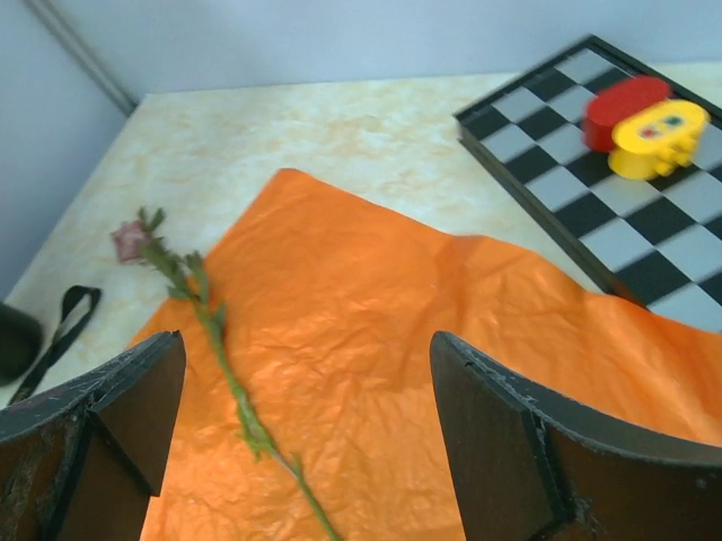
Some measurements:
Point 25,469 is at a depth of 2.5 in.
Taking point 632,89 as the reference, point 308,80 is farther away by 10.5 in.
How much farther point 98,103 is than point 253,415 from the camera: 14.7 in.
The image puts point 508,326 at a depth of 15.5 in.
Point 590,200 has a depth from the camera of 16.4 in.
